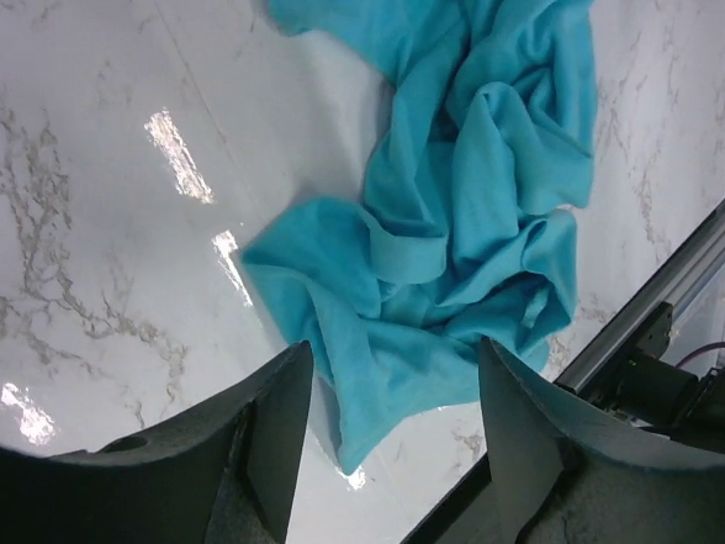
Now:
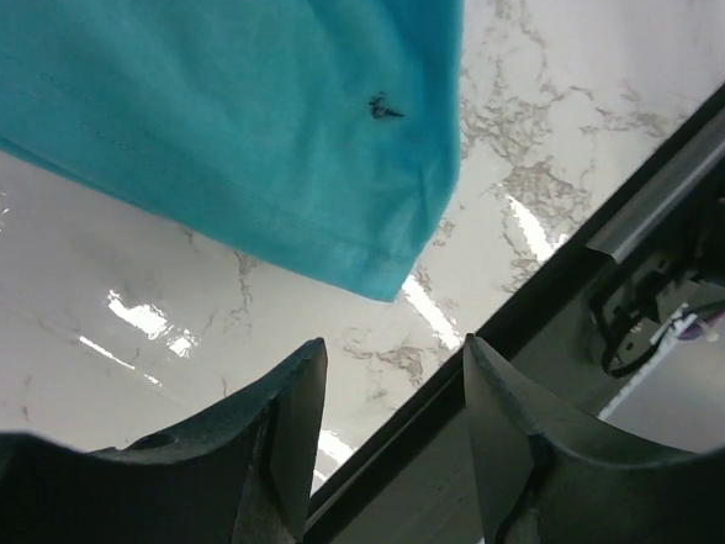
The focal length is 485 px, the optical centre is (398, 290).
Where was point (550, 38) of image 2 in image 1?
hidden
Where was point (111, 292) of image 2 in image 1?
hidden
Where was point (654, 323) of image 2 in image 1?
hidden
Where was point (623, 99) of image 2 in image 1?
[591, 303]
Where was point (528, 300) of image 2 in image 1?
hidden
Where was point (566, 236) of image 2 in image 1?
[556, 375]
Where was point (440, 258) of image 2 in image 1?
hidden
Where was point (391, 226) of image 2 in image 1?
hidden
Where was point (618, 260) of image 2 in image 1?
[577, 392]
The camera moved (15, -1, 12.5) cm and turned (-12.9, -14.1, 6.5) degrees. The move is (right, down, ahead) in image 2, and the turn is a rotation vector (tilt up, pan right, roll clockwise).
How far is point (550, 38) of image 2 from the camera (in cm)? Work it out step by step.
In image 1: hidden, so can't triangulate
Depth ≈ 19.4 cm
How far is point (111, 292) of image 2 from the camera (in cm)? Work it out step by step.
In image 1: hidden, so can't triangulate
Depth ≈ 15.0 cm
